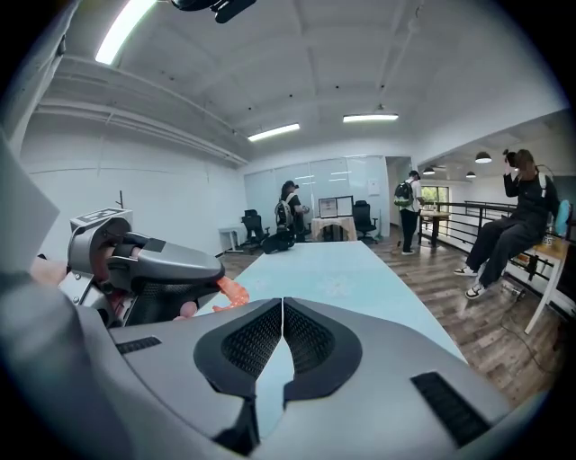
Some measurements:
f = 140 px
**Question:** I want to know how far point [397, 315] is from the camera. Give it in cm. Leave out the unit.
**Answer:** 30

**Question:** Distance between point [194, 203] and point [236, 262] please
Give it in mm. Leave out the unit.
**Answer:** 1723

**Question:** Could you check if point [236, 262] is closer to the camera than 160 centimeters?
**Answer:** no

